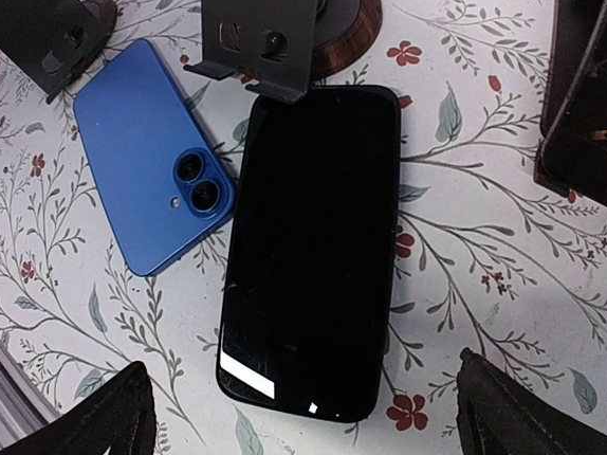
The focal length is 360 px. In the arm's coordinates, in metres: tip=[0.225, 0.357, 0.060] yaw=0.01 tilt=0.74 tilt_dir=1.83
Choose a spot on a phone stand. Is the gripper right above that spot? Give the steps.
Phone stand: pixel (291, 20)
Spot straight below the gripper: (330, 357)
Error right in the image ≈ -0.006 m
Error up in the image ≈ 0.138 m
Image right, in the arm's axes = (cos(yaw), sin(yaw)) = (cos(0.01), sin(0.01)) = (1.000, 0.010)
Image up, in the arm's axes = (-sin(yaw), cos(yaw)) = (-0.010, 1.000)
Move = error right × image right + error up × image up = -0.006 × (1.000, 0.010) + 0.138 × (-0.010, 1.000) = (-0.007, 0.138) m
Target = tip + move = (0.225, 0.357) + (-0.007, 0.138) = (0.218, 0.495) m
Distance to move = √((-0.007)² + 0.138²) = 0.138 m
Lined up (within 0.02 m)? 0.138 ≥ 0.02, so no
